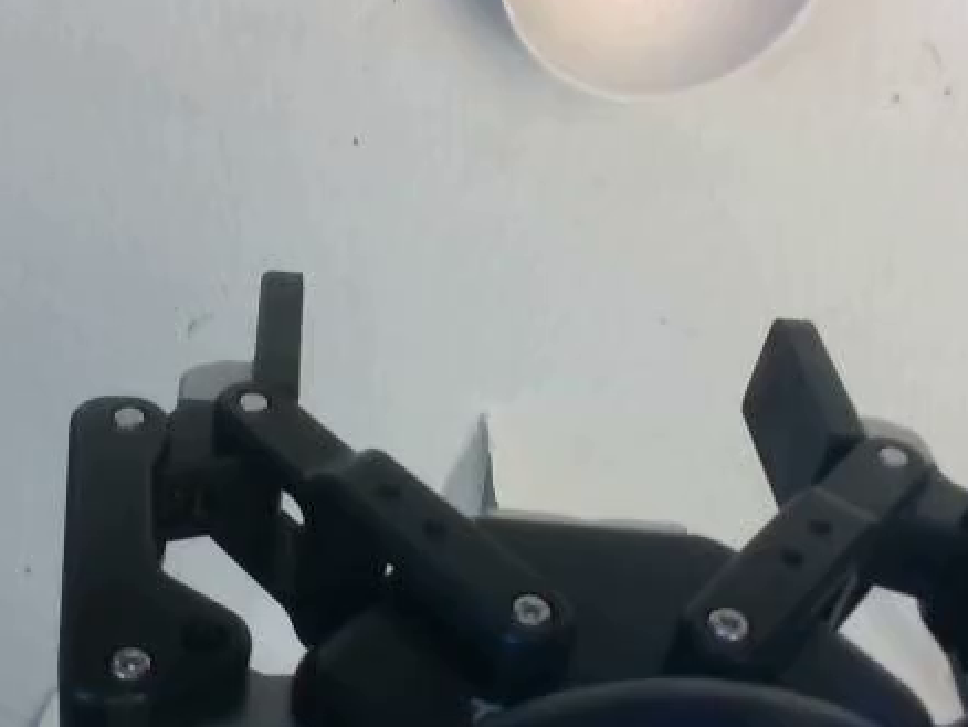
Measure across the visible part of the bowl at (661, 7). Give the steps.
Physical size ≈ 10.2 cm
Opposite edges: (511, 25), (792, 25)
Apparent size = 792 − 511 = 281 px
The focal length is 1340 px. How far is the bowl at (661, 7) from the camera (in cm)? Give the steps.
Depth = focal length × physical size / apparent size = 1340 × 10.2 / 281 = 48.6 cm
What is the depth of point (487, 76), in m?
0.568
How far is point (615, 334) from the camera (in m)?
0.659
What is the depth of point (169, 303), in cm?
65.7
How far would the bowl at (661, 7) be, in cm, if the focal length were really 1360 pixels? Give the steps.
Depth = focal length × physical size / apparent size = 1360 × 10.2 / 281 = 49.4 cm
